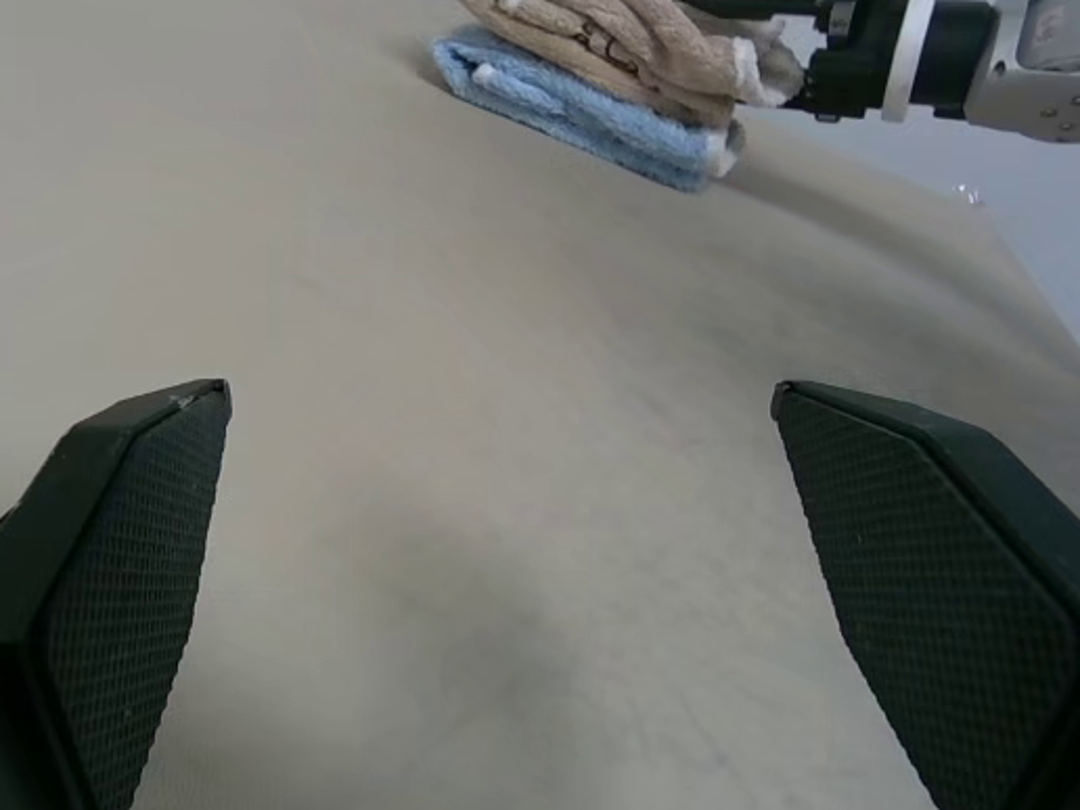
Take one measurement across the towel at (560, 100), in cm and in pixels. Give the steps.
True size ≈ 16.9 cm
Edge pixels: (434, 54), (732, 165)
Size in the image = √((732 - 434)² + (165 - 54)²) = 318 px
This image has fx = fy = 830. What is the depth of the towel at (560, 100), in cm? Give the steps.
Depth = focal length × true size / size in the image = 830 × 16.9 / 318 = 44.1 cm
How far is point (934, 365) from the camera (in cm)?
33.8
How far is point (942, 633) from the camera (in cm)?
7.1
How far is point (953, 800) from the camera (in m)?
0.07
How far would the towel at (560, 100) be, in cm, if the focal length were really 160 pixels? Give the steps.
Depth = focal length × true size / size in the image = 160 × 16.9 / 318 = 8.5 cm
